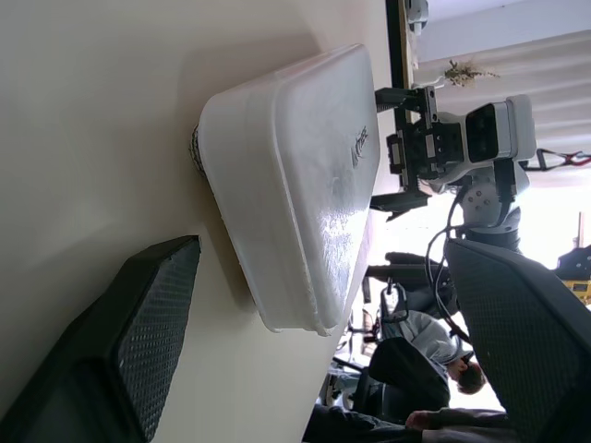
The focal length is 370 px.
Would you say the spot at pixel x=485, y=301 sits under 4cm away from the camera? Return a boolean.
false
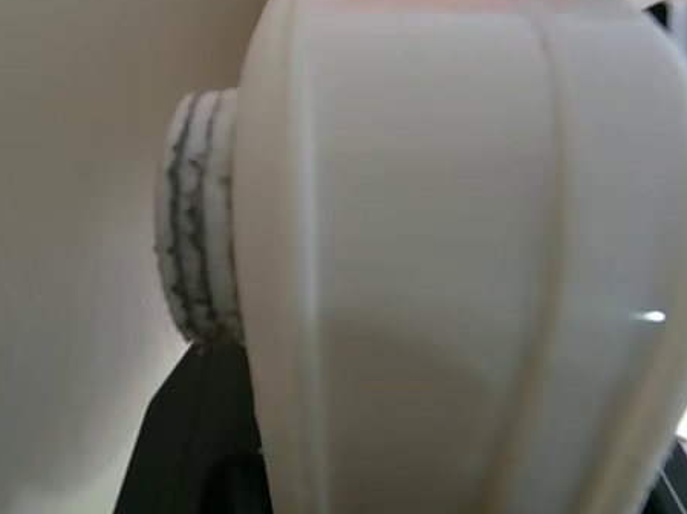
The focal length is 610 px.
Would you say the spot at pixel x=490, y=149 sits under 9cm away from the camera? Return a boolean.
true
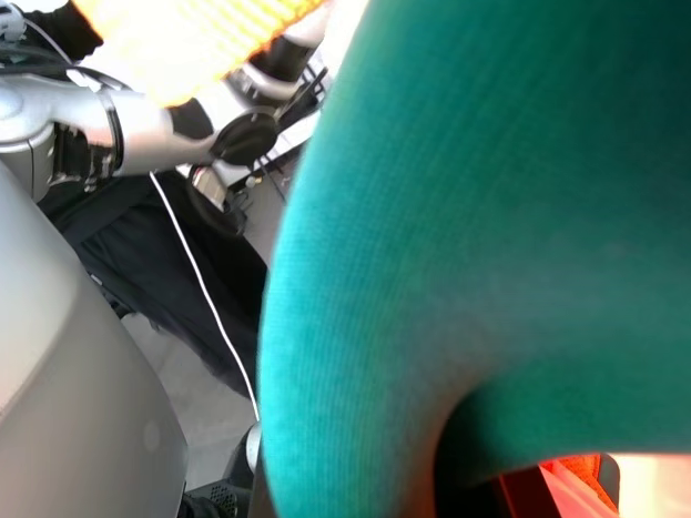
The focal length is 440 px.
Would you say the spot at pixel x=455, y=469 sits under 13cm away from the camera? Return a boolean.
true
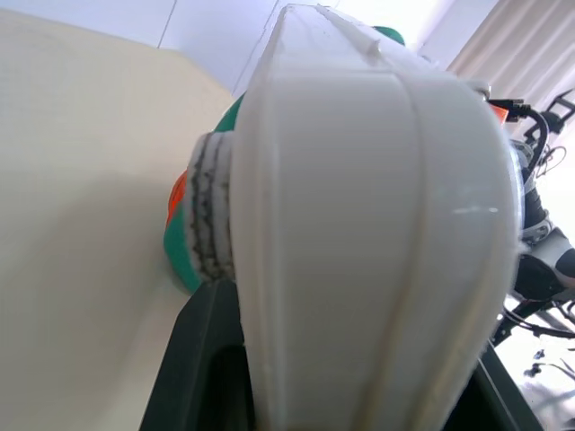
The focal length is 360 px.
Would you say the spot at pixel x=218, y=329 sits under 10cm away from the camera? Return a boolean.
true
